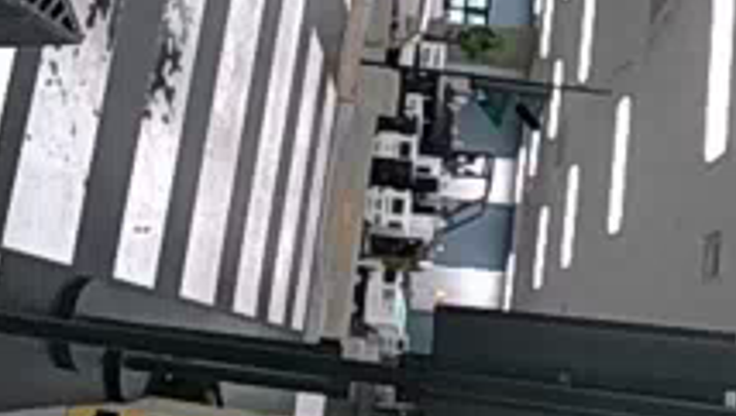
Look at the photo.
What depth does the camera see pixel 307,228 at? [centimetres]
Close to 635.4 centimetres.
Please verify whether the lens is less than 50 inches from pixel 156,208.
no
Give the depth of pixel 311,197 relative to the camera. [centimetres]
It's 630.3 centimetres away.
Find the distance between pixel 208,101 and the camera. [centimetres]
Looks like 347.6 centimetres.
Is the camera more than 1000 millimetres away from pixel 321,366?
yes
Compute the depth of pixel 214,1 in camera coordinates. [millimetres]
About 3431 millimetres.
